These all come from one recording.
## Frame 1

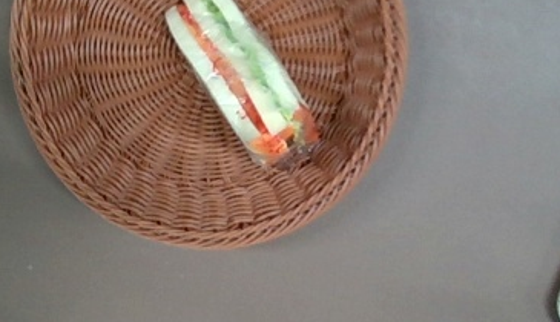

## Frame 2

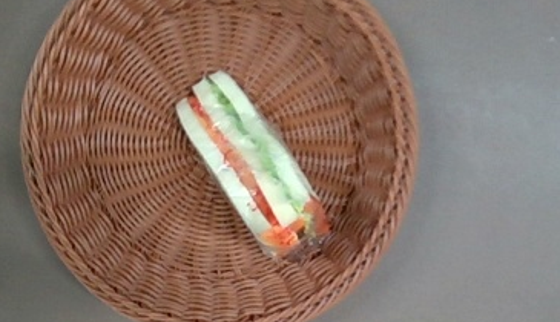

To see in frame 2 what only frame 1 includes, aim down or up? down
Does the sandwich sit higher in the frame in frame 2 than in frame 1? no
